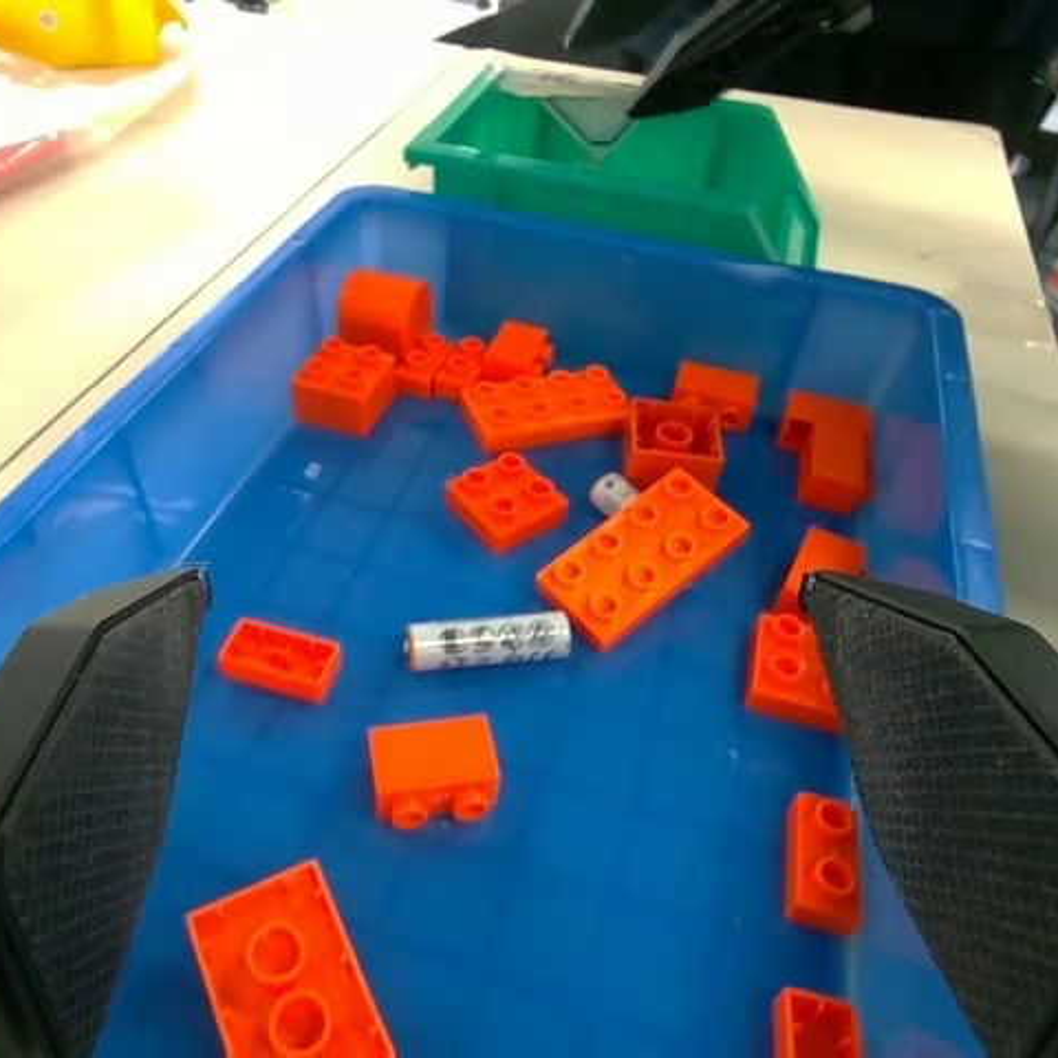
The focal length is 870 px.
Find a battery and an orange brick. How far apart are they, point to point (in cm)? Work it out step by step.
Battery: at (523, 638), depth ~ 24.1 cm
Orange brick: at (611, 583), depth ~ 25.6 cm
Gap in the image plane ~ 3.1 cm
Depth gap = 25.6 - 24.1 = 1.5 cm
Straight-line distance = sqrt(gap in the image plane**2 + depth gap**2) = sqrt(3.1**2 + 1.5**2) = 3.4 cm
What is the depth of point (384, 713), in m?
0.235
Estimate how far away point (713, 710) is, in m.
0.238
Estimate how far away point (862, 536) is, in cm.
28.1
